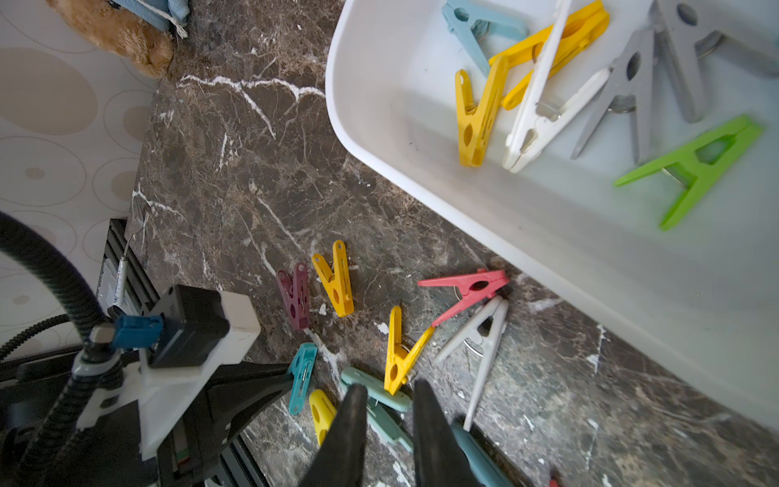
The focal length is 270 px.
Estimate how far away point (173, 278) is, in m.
0.385
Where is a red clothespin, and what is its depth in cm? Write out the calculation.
Location: (293, 286)
Edges: (293, 277), (307, 327)
Apparent size = √((307 - 293)² + (327 - 277)²) = 52 px
True size ≈ 4.5 cm
Distance = focal length · true size / apparent size = 270 · 4.5 / 52 = 23.4 cm
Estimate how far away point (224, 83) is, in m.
0.318
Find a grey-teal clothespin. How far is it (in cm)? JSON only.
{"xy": [469, 17], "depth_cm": 16.5}
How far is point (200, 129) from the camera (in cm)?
34.6
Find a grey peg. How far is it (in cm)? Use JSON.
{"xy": [626, 95], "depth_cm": 12.7}
